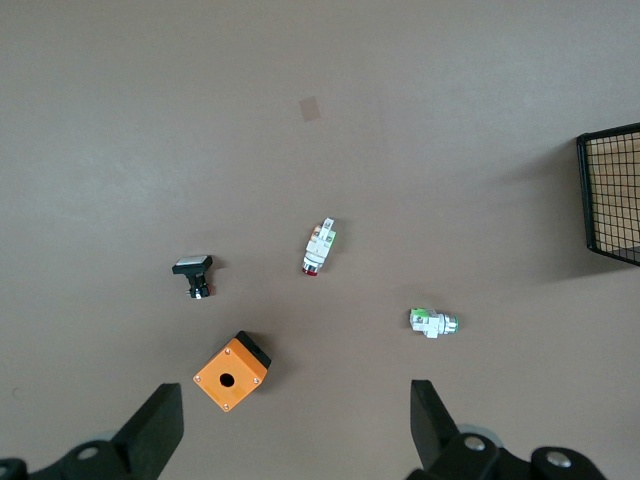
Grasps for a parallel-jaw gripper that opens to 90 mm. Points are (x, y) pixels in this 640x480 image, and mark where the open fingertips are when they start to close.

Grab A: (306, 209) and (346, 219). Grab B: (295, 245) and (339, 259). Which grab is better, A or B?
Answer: B

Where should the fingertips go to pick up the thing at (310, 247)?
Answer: [[303, 238], [335, 251]]

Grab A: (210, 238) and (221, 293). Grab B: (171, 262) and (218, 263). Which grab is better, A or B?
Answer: B

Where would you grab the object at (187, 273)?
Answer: [[168, 268], [222, 270]]

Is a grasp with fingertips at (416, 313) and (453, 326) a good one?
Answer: No

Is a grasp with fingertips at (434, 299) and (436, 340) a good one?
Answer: Yes

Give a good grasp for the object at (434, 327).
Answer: [[402, 314], [463, 323]]

